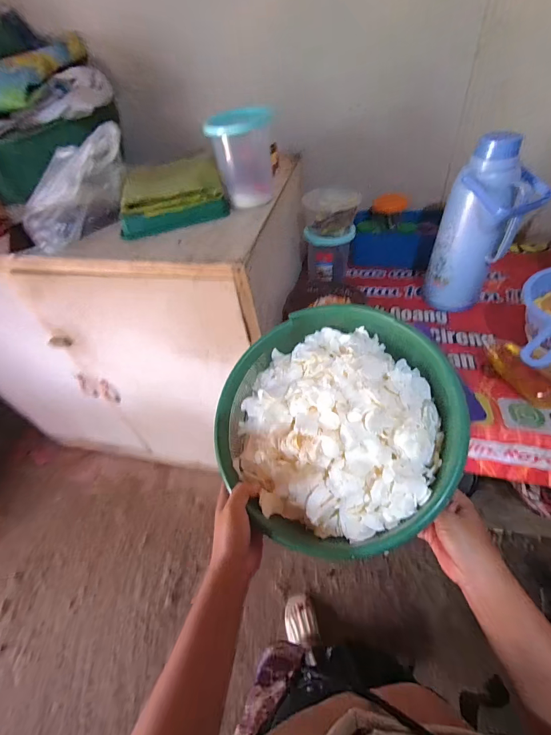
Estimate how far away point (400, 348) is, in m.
0.396
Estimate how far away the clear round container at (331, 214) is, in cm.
87.5
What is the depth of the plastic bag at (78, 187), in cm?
69.1
